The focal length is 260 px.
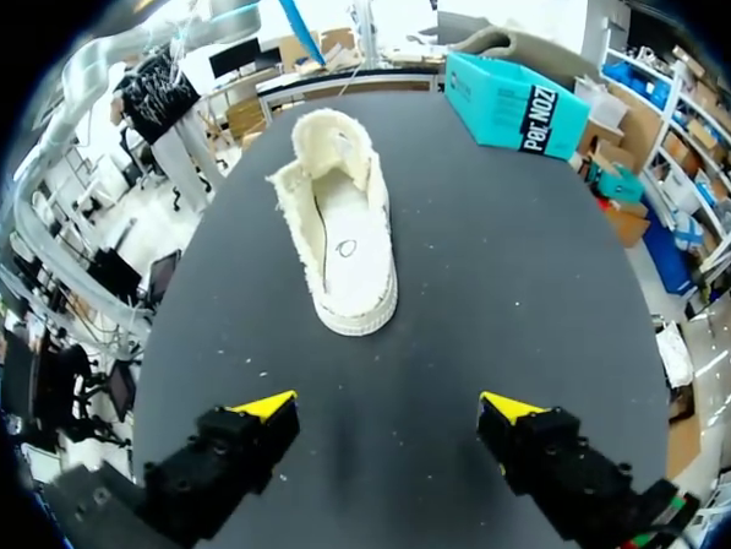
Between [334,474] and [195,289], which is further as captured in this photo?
[195,289]

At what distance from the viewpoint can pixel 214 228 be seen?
34.9 cm

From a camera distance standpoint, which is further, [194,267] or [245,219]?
[245,219]

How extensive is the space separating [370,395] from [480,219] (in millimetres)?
238

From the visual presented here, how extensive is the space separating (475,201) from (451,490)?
327 millimetres

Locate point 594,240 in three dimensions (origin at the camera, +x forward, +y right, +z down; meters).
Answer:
(0.258, 0.325, -0.059)

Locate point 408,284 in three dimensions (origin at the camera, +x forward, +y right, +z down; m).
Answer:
(0.249, 0.042, 0.010)

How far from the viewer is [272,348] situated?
0.229 metres

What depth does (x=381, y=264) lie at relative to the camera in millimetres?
203

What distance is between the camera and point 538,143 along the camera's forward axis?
1.196 feet

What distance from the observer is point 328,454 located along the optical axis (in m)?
0.170

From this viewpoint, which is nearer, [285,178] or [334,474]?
[334,474]

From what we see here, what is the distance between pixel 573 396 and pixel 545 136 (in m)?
0.448

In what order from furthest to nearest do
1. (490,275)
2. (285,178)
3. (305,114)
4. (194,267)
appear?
1. (305,114)
2. (194,267)
3. (490,275)
4. (285,178)

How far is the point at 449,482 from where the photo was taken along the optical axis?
0.144 meters

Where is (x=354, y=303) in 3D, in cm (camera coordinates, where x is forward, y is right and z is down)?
(19.9, -0.9, 2.2)

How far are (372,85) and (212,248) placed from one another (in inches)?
52.37

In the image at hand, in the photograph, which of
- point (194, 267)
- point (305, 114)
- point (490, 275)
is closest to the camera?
point (490, 275)

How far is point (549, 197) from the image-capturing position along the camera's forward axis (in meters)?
0.310

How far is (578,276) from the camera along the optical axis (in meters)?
0.230

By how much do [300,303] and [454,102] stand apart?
1.925 ft

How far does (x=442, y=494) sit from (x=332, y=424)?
109 millimetres

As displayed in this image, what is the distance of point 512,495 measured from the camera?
124 millimetres
